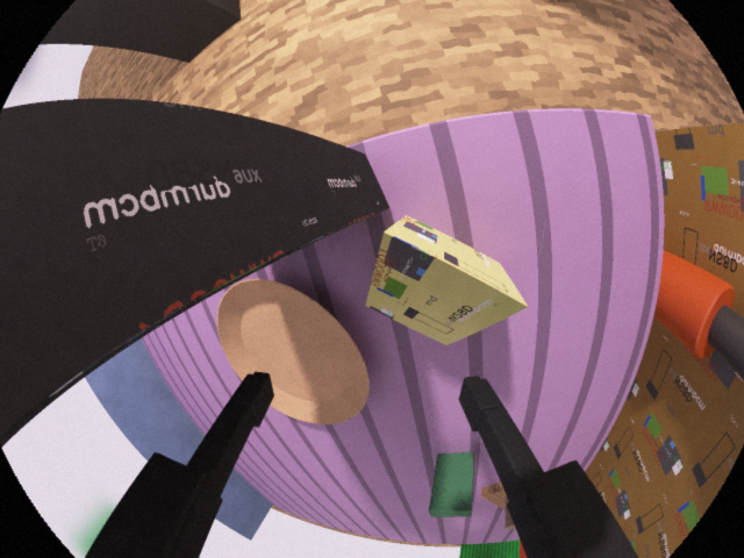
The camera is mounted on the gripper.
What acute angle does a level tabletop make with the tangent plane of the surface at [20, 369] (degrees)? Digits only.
90

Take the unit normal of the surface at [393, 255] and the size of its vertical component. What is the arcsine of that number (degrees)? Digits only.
49

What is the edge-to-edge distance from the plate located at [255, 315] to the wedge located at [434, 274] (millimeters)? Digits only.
24

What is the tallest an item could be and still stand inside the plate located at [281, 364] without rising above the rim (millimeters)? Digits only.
15

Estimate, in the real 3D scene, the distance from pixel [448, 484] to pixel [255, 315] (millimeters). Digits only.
267

